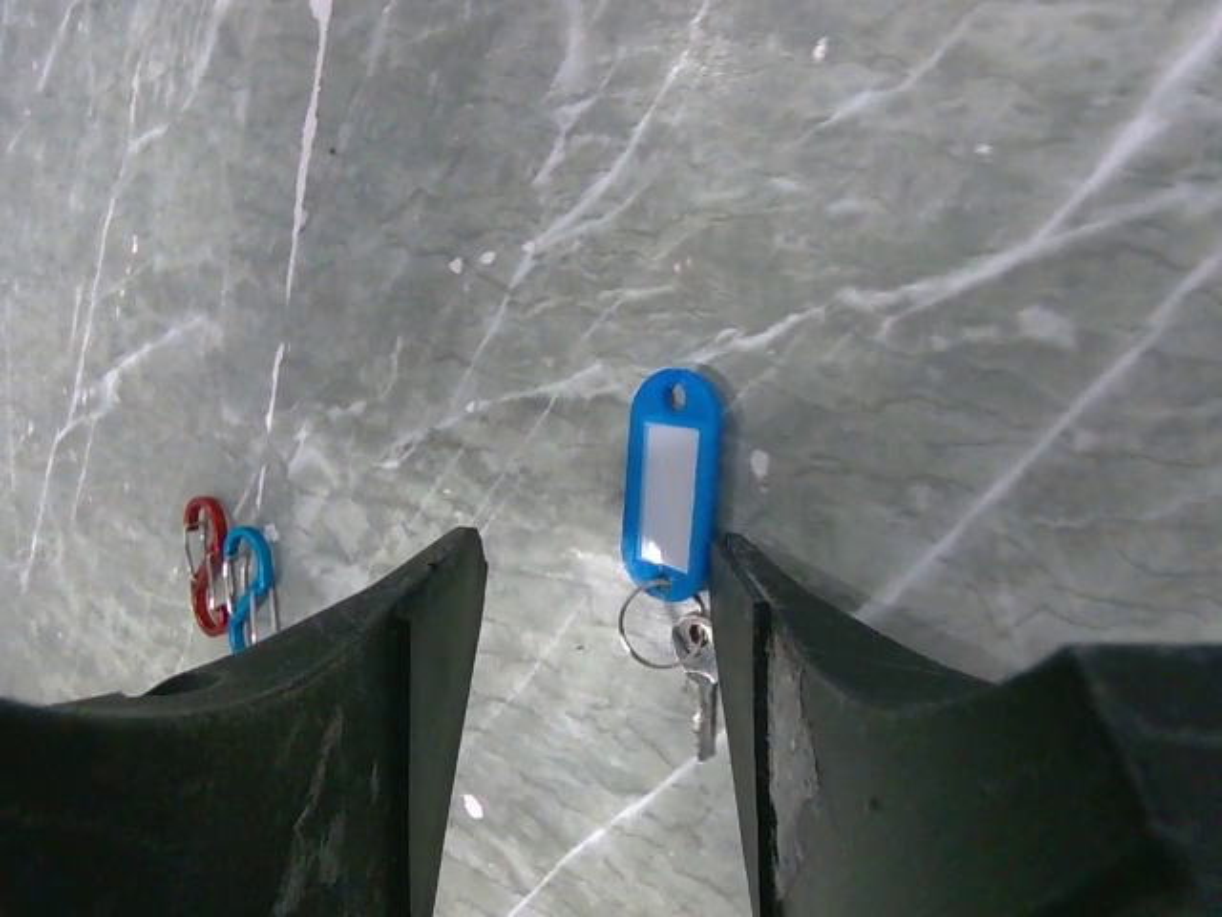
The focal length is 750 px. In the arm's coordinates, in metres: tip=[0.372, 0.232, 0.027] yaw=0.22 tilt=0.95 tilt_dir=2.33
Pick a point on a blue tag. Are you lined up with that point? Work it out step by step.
Blue tag: pixel (676, 405)
Going straight down, the gripper lands at: (639, 529)
Error right in the image ≈ 0.007 m
Error up in the image ≈ 0.026 m
Image right, in the arm's axes = (cos(yaw), sin(yaw)) = (cos(0.22), sin(0.22)) = (0.976, 0.218)
Image up, in the arm's axes = (-sin(yaw), cos(yaw)) = (-0.218, 0.976)
Move = error right × image right + error up × image up = 0.007 × (0.976, 0.218) + 0.026 × (-0.218, 0.976) = (0.001, 0.027) m
New position = tip + move = (0.372, 0.232) + (0.001, 0.027) = (0.373, 0.259) m
Length of the move = √(0.001² + 0.027²) = 0.027 m
Lined up (within 0.02 m)? 0.027 ≥ 0.02, so no
